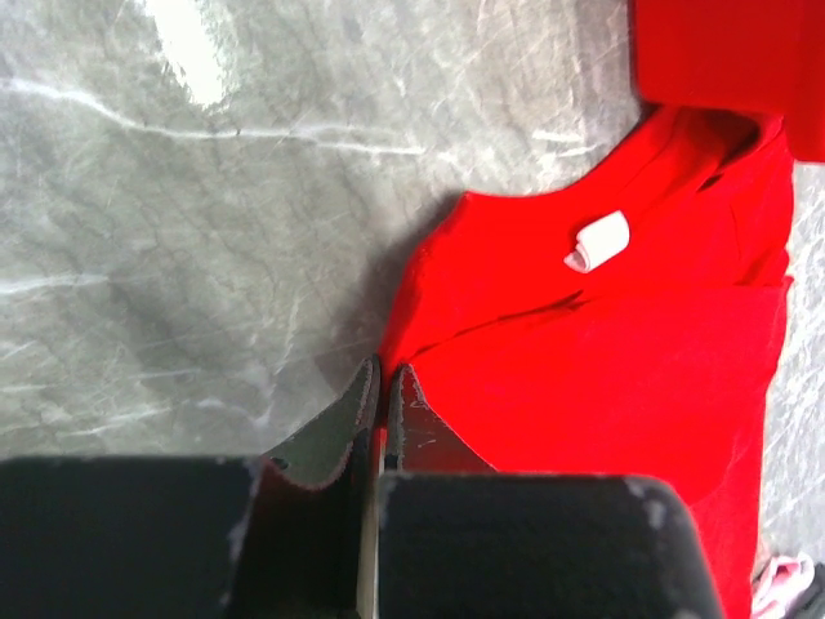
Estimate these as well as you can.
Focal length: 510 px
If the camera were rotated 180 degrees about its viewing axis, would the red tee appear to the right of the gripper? No
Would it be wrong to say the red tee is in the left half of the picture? Yes
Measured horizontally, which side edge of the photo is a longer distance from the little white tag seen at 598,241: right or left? Left
